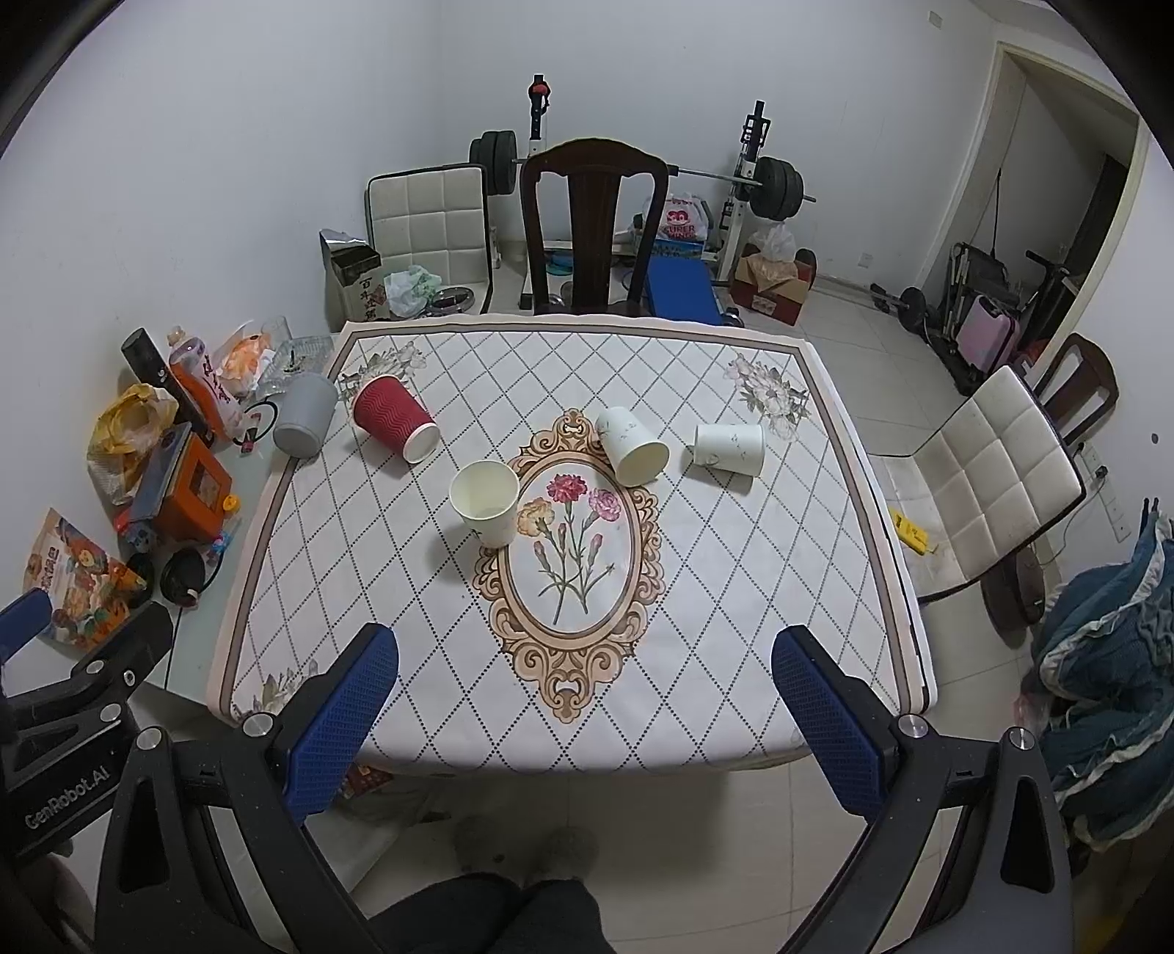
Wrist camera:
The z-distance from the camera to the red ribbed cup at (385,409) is 53.9 centimeters.
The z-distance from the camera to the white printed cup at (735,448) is 54.9 centimeters.
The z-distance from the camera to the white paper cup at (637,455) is 53.2 centimeters.
